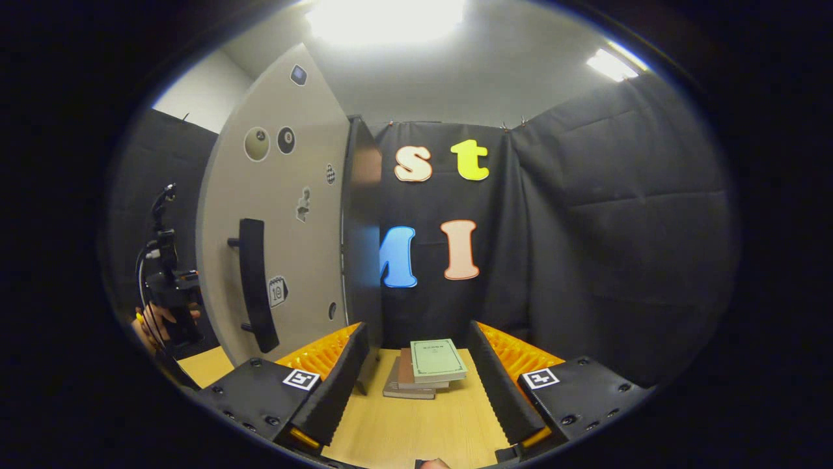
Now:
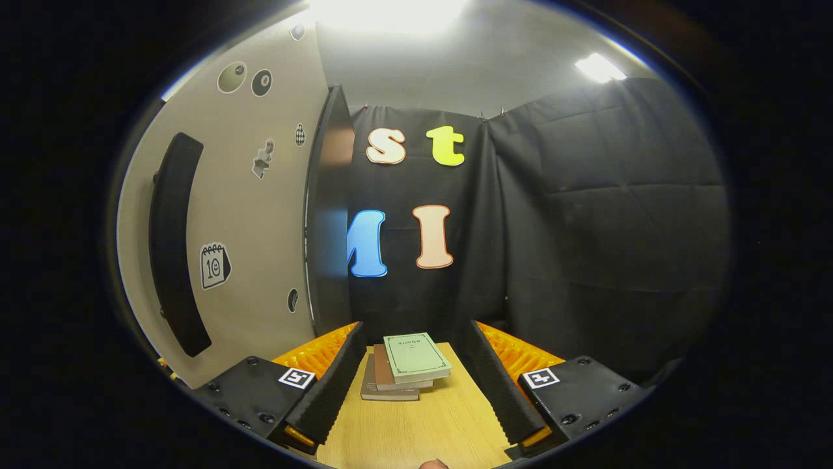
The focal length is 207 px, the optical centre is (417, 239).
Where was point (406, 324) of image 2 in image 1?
[434, 331]
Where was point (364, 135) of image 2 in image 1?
[391, 153]
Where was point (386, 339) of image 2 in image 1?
[413, 343]
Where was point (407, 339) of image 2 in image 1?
[432, 344]
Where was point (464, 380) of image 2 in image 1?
[476, 382]
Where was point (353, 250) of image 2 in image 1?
[385, 263]
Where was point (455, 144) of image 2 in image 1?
[480, 158]
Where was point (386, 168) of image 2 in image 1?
[415, 185]
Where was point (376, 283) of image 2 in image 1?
[407, 293]
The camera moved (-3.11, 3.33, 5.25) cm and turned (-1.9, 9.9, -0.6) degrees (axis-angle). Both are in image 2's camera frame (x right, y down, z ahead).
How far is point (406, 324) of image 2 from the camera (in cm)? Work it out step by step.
Same point in image 1: (434, 331)
Lens distortion: too large to triangulate
Depth ~ 78.3 cm
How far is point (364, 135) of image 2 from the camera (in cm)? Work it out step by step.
Same point in image 1: (391, 153)
Lens distortion: too large to triangulate
Depth ~ 76.0 cm
